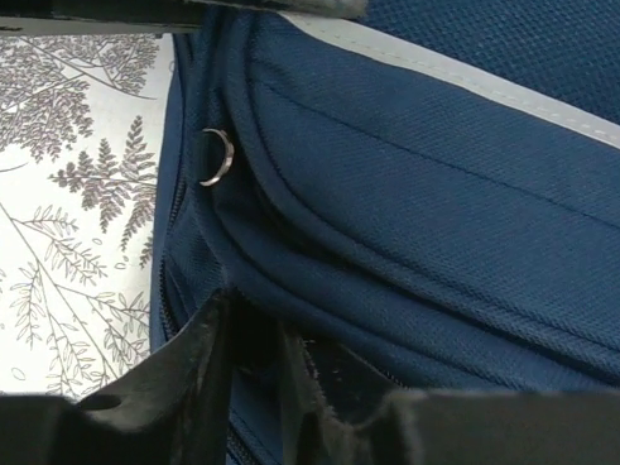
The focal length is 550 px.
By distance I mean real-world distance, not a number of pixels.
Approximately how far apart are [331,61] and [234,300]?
6.2 cm

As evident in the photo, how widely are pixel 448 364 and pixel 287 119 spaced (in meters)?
0.07

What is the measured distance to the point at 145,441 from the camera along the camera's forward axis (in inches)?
1.67

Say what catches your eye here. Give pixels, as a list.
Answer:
- zip ring (217, 158)

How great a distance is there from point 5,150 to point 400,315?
0.23m

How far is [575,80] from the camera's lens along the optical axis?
14.9 centimetres

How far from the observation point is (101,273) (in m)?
0.26

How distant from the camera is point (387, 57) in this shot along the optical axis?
134mm

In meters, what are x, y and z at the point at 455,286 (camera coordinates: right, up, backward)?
(0.032, -0.012, -0.128)

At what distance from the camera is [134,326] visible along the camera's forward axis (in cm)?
25.2

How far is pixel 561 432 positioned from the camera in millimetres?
34

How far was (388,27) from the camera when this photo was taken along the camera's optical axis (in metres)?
0.14

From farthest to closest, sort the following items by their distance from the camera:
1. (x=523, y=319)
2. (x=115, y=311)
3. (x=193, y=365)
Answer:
(x=115, y=311), (x=523, y=319), (x=193, y=365)

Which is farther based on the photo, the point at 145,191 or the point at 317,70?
the point at 145,191

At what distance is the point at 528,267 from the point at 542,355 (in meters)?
0.02

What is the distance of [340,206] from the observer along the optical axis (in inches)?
5.06

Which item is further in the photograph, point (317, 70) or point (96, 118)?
point (96, 118)

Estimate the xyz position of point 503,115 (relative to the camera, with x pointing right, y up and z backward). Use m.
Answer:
(0.048, 0.029, -0.141)
